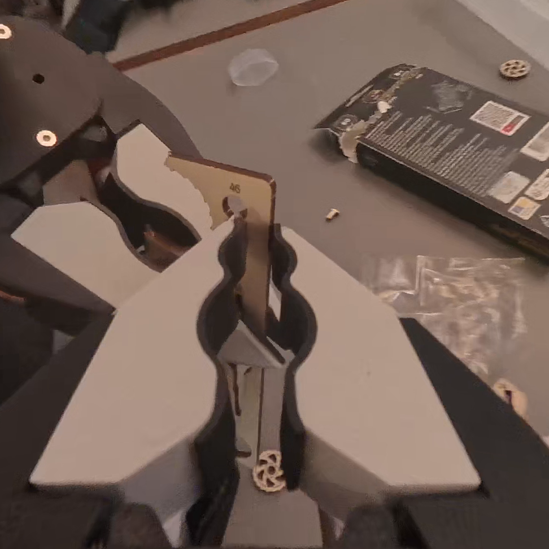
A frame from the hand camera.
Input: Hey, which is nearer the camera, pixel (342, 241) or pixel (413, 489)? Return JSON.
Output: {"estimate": "pixel (413, 489)"}
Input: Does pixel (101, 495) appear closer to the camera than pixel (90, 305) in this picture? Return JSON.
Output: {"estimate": true}
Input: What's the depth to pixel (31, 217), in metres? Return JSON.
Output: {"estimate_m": 0.143}
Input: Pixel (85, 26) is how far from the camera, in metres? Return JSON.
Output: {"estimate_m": 0.536}
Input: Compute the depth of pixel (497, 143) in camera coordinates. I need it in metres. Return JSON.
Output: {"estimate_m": 0.317}
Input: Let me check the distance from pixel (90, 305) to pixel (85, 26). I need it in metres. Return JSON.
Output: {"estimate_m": 0.528}
